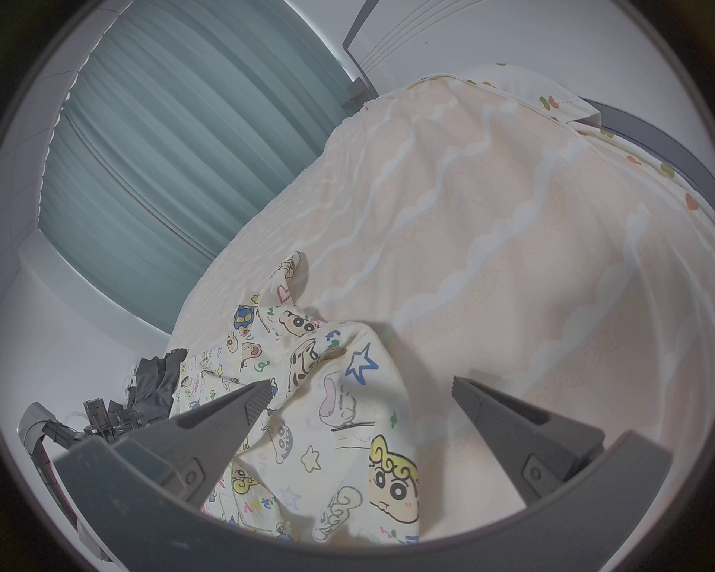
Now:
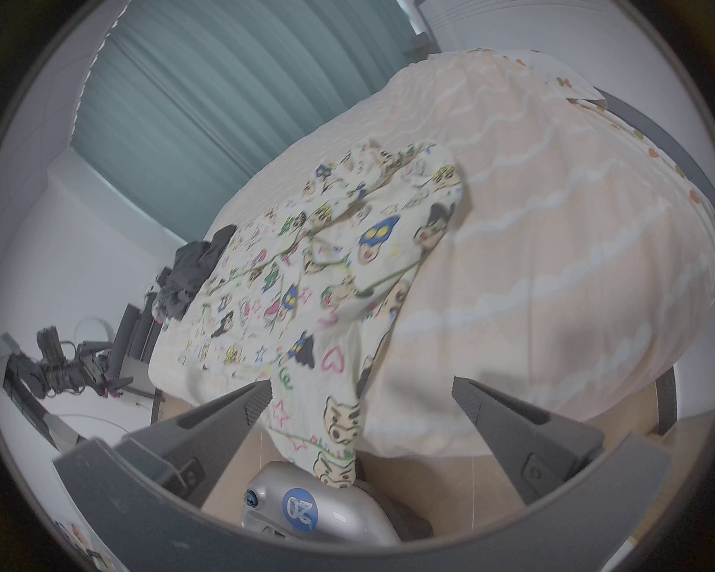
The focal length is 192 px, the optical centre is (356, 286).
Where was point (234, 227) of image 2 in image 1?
[184, 351]
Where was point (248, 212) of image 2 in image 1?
[199, 327]
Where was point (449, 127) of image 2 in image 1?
[398, 253]
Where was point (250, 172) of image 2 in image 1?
[210, 257]
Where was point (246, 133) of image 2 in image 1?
[199, 216]
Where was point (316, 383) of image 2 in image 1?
out of view
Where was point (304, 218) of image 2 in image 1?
hidden
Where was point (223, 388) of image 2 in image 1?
out of view
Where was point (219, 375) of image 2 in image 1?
out of view
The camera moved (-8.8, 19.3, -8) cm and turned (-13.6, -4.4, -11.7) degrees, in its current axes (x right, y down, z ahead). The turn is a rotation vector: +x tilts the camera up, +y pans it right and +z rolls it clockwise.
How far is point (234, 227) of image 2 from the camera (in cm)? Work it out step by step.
In image 1: (184, 351)
Lens distortion: too large to triangulate
Depth ~ 62.3 cm
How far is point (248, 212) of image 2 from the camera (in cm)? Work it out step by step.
In image 1: (199, 327)
Lens distortion: too large to triangulate
Depth ~ 65.9 cm
